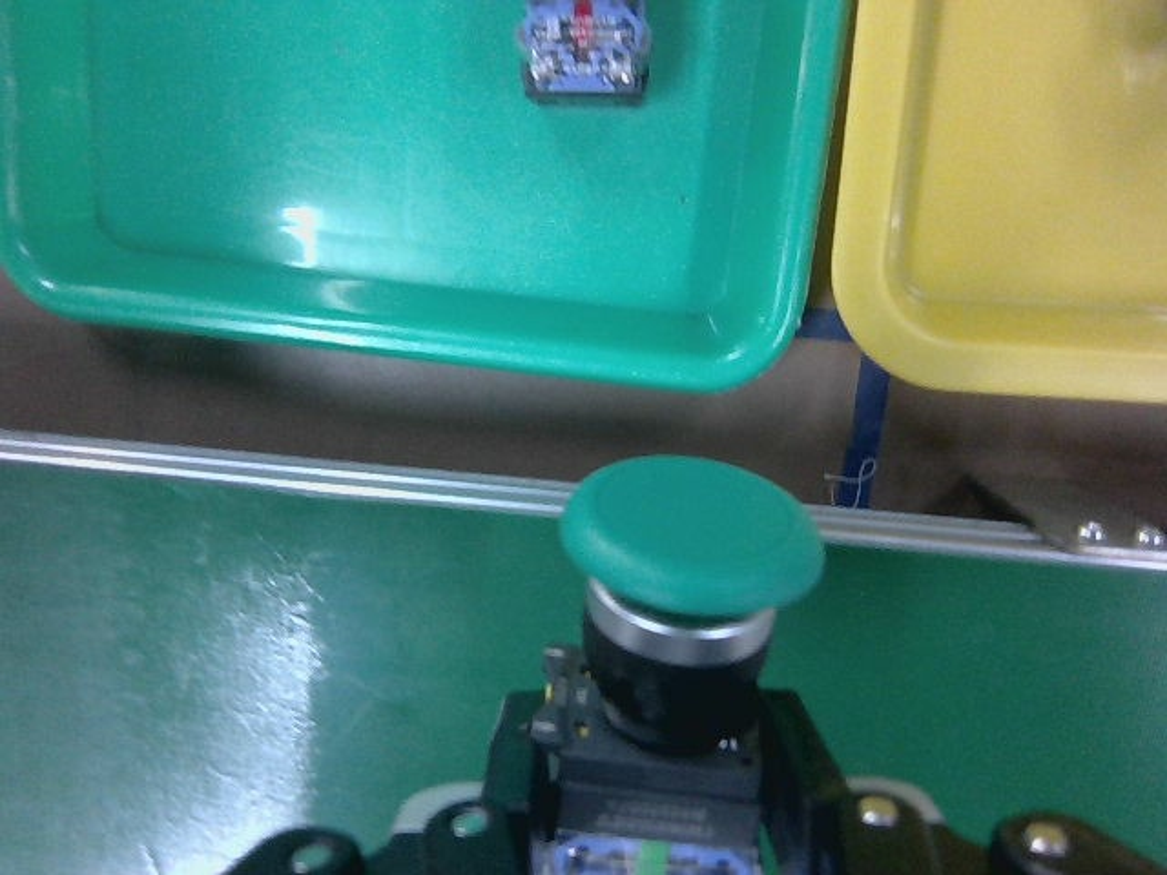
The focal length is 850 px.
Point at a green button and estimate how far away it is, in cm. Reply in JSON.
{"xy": [686, 536], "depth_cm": 13.0}
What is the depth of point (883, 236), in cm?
23.2
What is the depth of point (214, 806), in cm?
25.4
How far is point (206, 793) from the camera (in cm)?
25.3
